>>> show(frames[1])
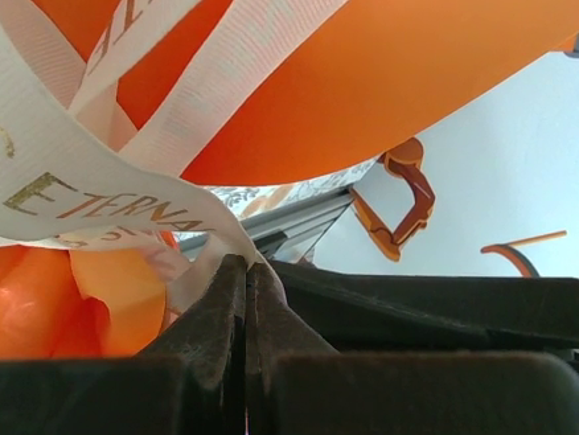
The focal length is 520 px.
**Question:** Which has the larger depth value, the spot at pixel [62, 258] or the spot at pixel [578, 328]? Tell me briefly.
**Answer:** Farther: the spot at pixel [578, 328]

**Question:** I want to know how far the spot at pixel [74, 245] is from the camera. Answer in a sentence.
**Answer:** It's roughly 126 mm from the lens.

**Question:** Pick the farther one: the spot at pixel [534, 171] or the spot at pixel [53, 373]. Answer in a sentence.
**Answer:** The farther one is the spot at pixel [534, 171].

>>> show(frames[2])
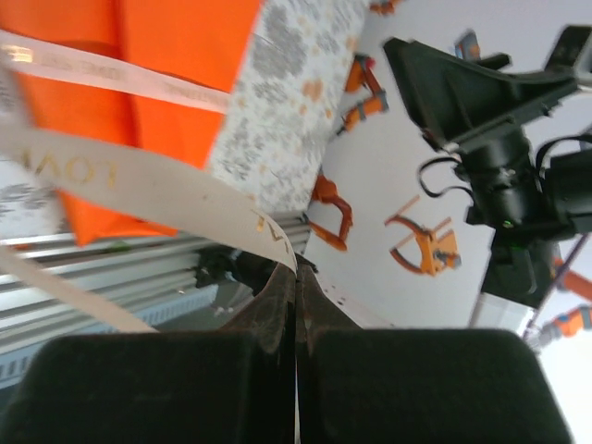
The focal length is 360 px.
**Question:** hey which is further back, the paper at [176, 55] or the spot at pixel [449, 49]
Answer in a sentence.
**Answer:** The spot at pixel [449, 49] is further.

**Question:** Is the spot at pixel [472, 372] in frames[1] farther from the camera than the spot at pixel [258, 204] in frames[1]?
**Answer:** No

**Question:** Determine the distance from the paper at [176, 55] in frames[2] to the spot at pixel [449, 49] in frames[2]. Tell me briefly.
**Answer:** Just about 647 mm.

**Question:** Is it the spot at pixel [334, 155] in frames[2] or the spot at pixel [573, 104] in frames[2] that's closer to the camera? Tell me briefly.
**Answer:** Closer: the spot at pixel [573, 104] in frames[2]

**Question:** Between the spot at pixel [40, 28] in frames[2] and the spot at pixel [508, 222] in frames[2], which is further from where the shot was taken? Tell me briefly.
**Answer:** Probably the spot at pixel [508, 222] in frames[2].

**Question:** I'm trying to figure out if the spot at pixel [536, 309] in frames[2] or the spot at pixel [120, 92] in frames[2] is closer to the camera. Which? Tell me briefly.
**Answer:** Should be the spot at pixel [120, 92] in frames[2].

